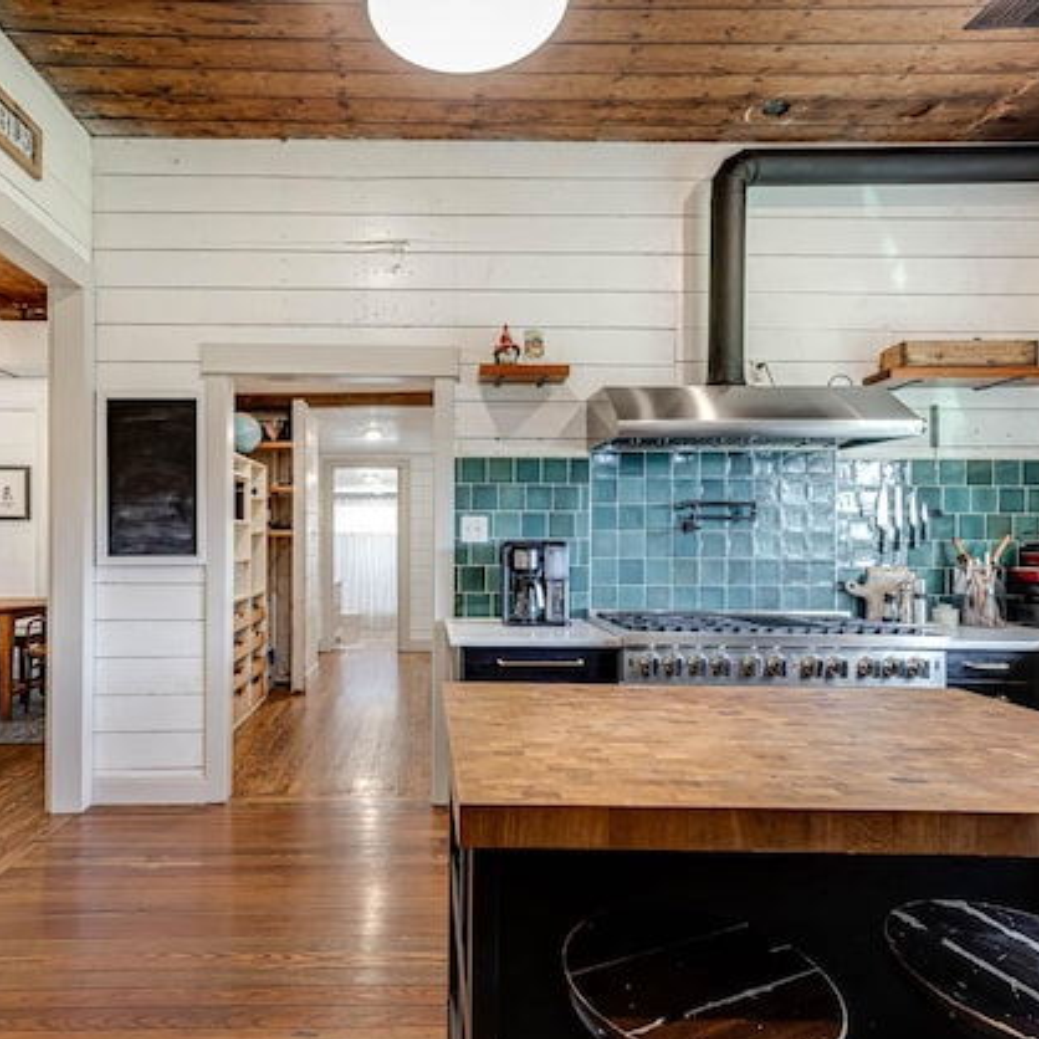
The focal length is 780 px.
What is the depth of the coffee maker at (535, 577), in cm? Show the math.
Opposite edges: (533, 539), (533, 625)
Physical size ≈ 36.7 cm
Apparent size = 625 − 539 = 86 px
Distance = focal length × physical size / apparent size = 780 × 36.7 / 86 = 332.9 cm
